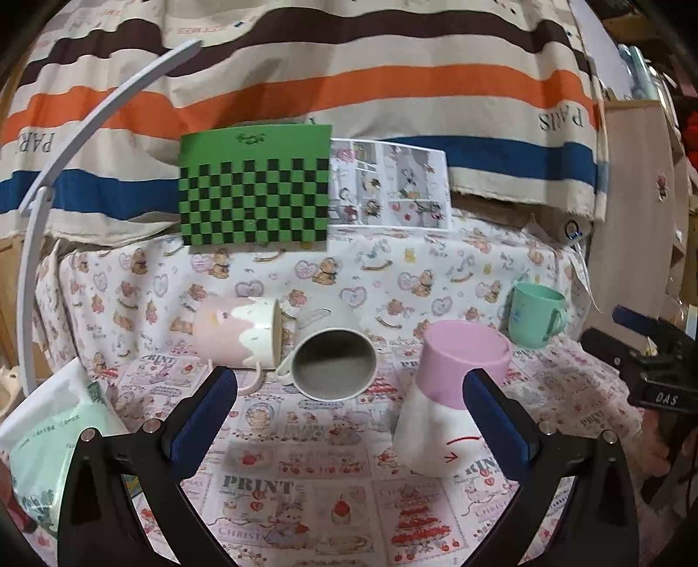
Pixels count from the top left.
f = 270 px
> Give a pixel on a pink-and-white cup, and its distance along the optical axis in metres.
<454, 393>, 0.146 meters
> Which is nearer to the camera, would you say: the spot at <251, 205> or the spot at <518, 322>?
spot at <251, 205>
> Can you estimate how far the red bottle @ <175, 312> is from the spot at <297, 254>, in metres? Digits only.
not visible
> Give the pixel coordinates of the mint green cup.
<535, 321>
